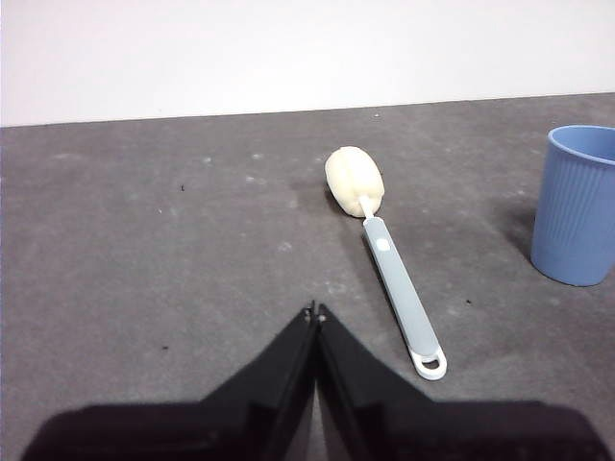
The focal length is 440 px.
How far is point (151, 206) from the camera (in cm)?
45.3
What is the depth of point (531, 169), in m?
0.548
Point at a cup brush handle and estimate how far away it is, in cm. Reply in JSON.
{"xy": [421, 341], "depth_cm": 27.5}
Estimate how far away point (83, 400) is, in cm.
25.1
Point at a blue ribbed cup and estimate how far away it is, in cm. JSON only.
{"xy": [573, 240], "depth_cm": 32.8}
